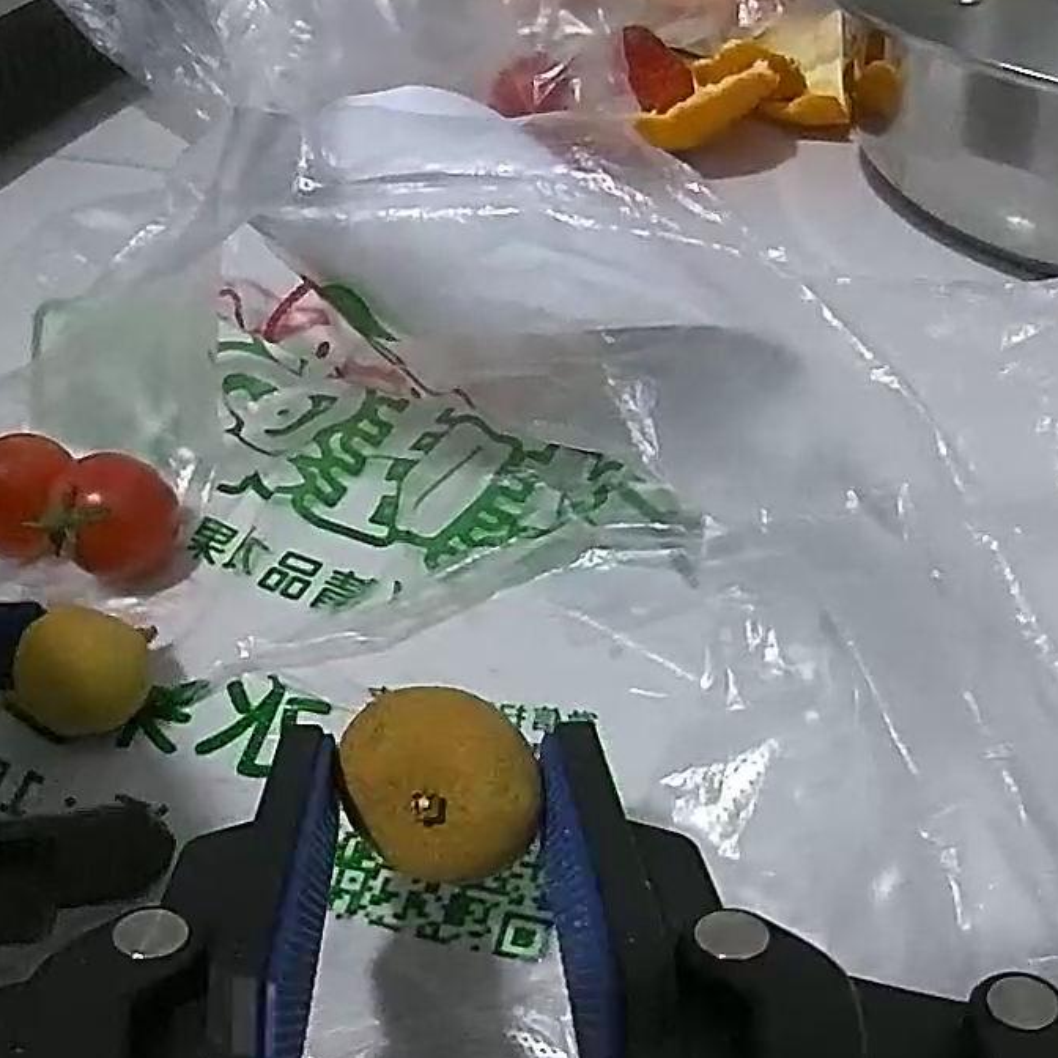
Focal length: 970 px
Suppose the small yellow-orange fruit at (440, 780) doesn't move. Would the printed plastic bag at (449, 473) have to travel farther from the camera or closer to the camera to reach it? Closer
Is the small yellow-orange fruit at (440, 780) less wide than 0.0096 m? Nope
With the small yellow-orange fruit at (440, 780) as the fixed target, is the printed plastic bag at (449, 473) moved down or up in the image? Down
